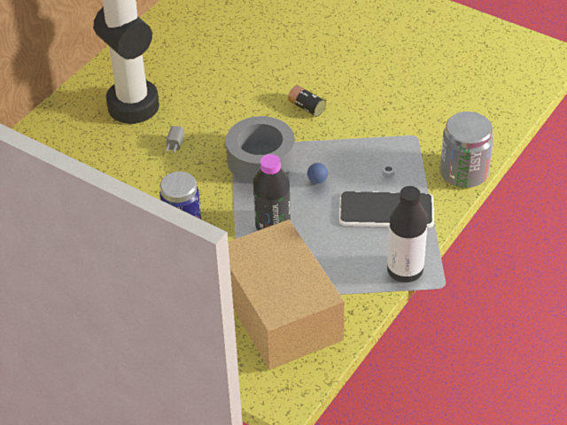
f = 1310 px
The photo places the ball @ (317, 173) at a depth of 2.15 m.
For the surface at (80, 145) versus the surface at (268, 319), the deeper object is the surface at (80, 145).
The battery @ (306, 100) has a depth from the camera of 2.27 m.
The camera sees the bottle @ (271, 193) at a depth of 2.02 m.
The scene depth at the surface at (516, 209) is 3.14 m.
The depth of the surface at (486, 168) is 2.14 m.
Of the surface at (121, 128) and the surface at (565, 154), nearest the camera position is the surface at (121, 128).
The surface at (557, 230) is at a depth of 3.08 m.
